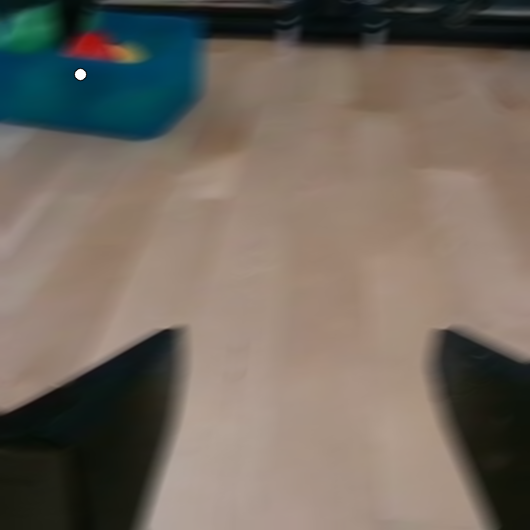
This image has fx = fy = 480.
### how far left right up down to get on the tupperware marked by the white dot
Left 15.7 cm and up 7.3 cm

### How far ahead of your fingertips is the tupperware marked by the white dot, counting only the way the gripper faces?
30.2 cm

